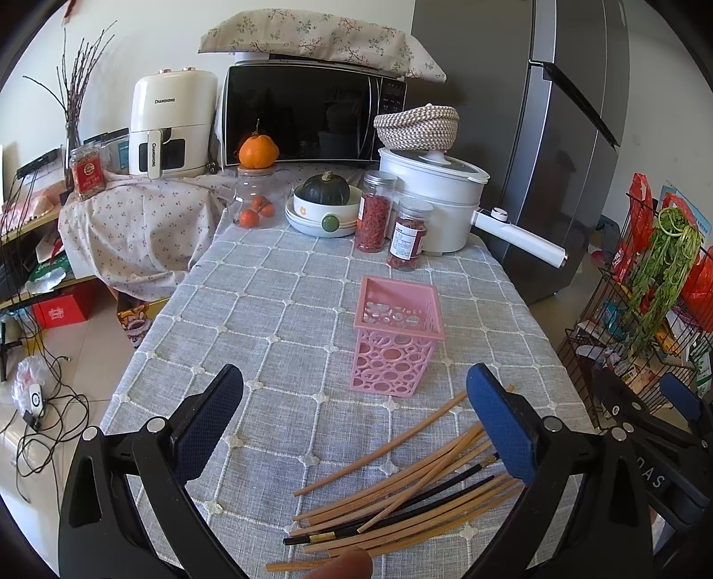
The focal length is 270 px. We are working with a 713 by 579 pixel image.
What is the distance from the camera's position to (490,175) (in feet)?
2.07

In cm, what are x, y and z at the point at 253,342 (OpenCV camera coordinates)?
(-12.7, 6.3, 31.9)

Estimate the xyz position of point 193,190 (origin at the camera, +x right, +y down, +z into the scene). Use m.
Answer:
(-0.391, -0.241, 0.543)

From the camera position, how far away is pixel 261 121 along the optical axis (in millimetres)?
515

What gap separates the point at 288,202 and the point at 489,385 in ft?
1.83

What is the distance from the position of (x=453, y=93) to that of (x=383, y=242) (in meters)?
0.59

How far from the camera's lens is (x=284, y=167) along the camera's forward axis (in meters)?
0.61

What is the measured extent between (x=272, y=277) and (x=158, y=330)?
198mm

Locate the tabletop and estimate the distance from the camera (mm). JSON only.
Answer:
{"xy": [276, 285], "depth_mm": 413}

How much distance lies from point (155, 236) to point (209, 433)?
65.7 cm

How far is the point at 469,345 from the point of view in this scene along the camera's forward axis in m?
0.36

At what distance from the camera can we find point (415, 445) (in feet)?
0.77

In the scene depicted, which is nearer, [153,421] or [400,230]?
[153,421]

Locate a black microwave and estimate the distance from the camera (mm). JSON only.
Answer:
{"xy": [308, 116], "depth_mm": 551}

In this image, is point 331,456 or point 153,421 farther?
point 331,456

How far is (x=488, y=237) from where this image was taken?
68.5cm

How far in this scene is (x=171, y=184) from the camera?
521 millimetres

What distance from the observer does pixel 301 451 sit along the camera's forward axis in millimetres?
218

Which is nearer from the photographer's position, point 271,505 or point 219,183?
point 271,505
